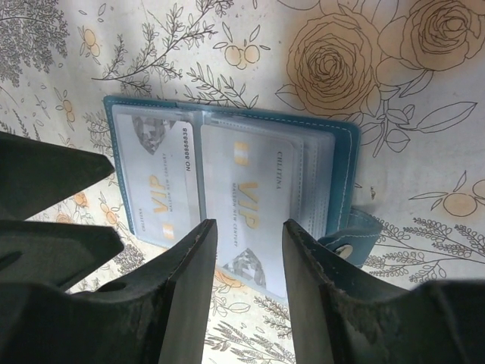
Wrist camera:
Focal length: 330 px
left/right distance from the fingertips to the floral cloth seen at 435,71
Give it in cm. Digits only. Use signs: + is right.
6.9

Tell me how much farther the gripper must advance to line up with the pale VIP credit card seen at 154,138. Give it in cm. Digits only.
6.1

What is the depth gap between the gripper fingertips and the floral cloth, along the approach direction only (cm)? Digits only.
2.7

